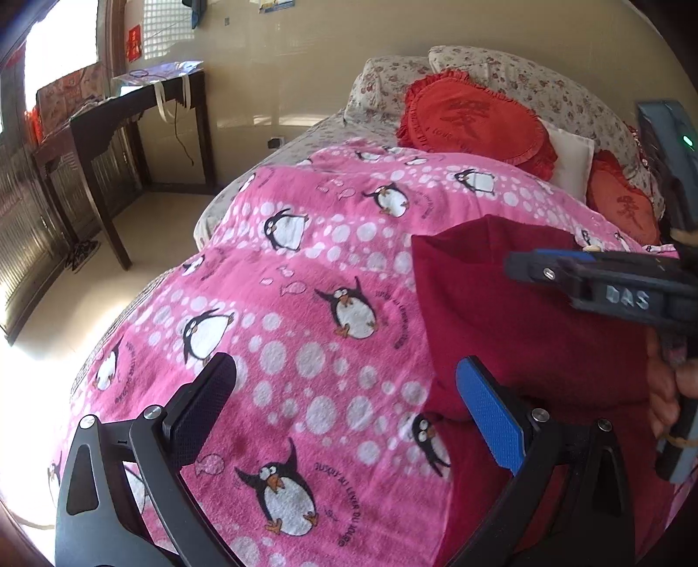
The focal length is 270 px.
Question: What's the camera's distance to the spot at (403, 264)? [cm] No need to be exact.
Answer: 23 centimetres.

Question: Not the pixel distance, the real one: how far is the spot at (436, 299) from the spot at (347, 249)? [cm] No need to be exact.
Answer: 9 centimetres.

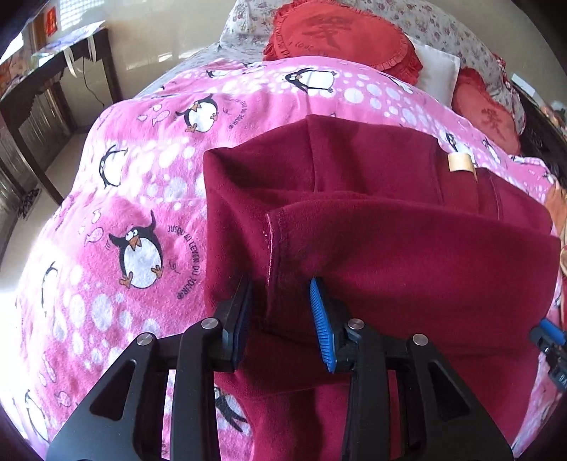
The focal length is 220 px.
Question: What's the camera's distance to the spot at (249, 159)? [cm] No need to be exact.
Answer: 13 centimetres.

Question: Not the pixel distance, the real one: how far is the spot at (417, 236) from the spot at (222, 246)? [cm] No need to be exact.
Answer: 11 centimetres.

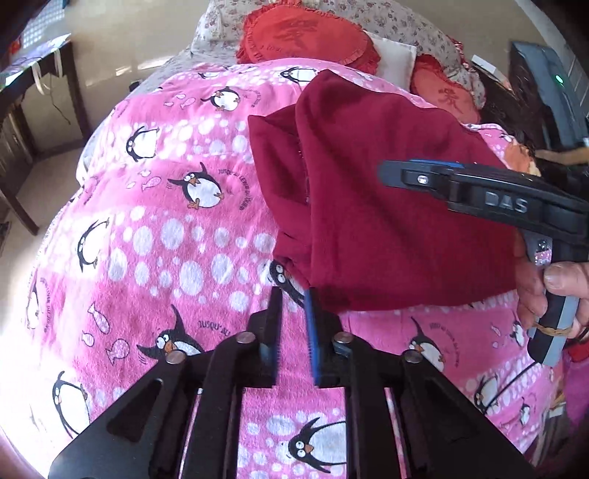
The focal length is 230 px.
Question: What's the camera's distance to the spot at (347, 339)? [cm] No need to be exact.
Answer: 8 centimetres.

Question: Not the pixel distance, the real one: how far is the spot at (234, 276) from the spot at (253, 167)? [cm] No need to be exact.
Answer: 11 centimetres.

